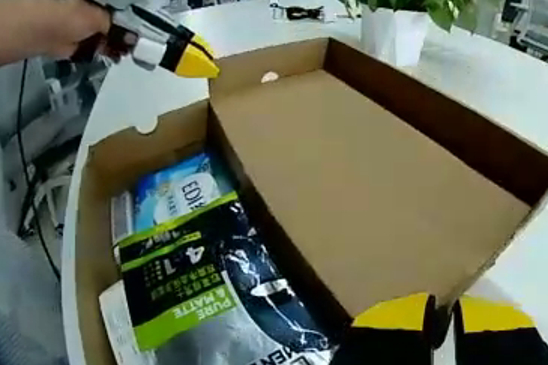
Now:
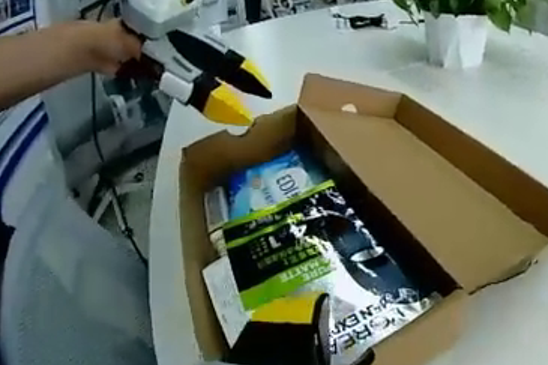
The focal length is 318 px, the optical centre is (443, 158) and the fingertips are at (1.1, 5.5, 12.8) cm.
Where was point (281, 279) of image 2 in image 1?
[175, 315]
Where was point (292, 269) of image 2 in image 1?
[186, 303]
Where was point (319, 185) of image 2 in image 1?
[224, 196]
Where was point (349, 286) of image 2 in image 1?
[247, 327]
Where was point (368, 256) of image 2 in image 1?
[271, 289]
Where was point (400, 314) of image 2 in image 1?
out of view
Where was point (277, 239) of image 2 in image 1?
[172, 263]
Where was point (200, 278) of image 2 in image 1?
[95, 306]
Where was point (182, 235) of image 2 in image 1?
[76, 252]
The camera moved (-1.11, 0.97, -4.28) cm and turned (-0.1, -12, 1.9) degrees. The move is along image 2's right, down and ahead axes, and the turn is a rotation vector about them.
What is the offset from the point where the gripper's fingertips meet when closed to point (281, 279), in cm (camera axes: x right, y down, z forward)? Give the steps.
Match in image 1: (175, 315)
Lens distortion: too large to triangulate
Estimated depth ≈ 18.6 cm
Right of the camera ≈ -11.1 cm
Down from the camera ≈ 8.4 cm
From the fingertips = (right, down, depth) − fingertips = (-11.1, 8.4, 18.6) − (1.1, 5.5, 12.8) = (-12.2, 2.9, 5.8) cm
Between the fingers? no
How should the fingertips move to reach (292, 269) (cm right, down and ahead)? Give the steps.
Match in image 1: (186, 303)
Lens distortion: too large to triangulate
Estimated depth ≈ 19.4 cm
Right of the camera ≈ -10.5 cm
Down from the camera ≈ 7.8 cm
From the fingertips = (right, down, depth) − fingertips = (-10.5, 7.8, 19.4) − (1.1, 5.5, 12.8) = (-11.6, 2.3, 6.6) cm
Between the fingers? no
